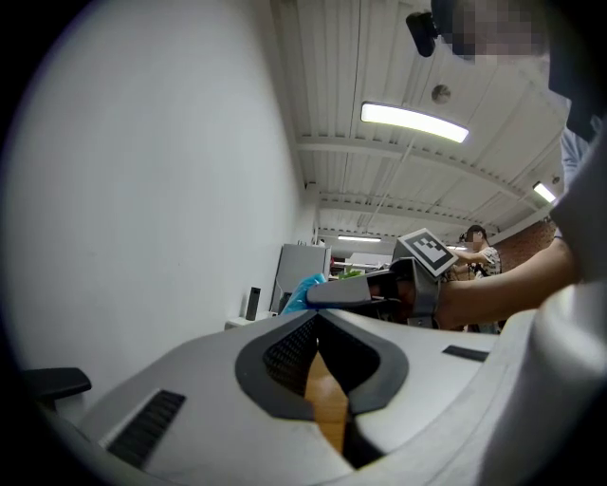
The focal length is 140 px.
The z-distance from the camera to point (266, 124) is 0.92 m.
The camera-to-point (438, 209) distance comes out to 2.55 m.
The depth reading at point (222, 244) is 0.69 m.
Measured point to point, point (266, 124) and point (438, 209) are 3.55 m apart.
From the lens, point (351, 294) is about 0.13 m away.
